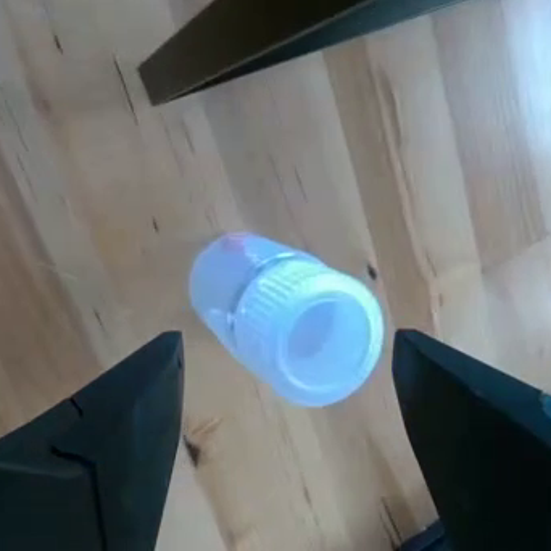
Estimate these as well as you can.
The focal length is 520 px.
Q1. How wide does the hand have to open to take the white bottle at [292, 314], in centimetres?
A1. 3.0 centimetres wide.

Q2. At what distance from the camera does the white bottle at [292, 314] appear, in centimetres?
A2. Close to 11.2 centimetres.

